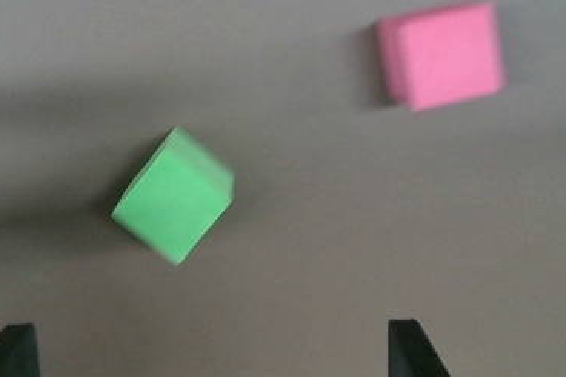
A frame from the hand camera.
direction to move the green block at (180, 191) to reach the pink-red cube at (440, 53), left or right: right
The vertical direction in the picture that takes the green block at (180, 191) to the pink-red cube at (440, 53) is up.
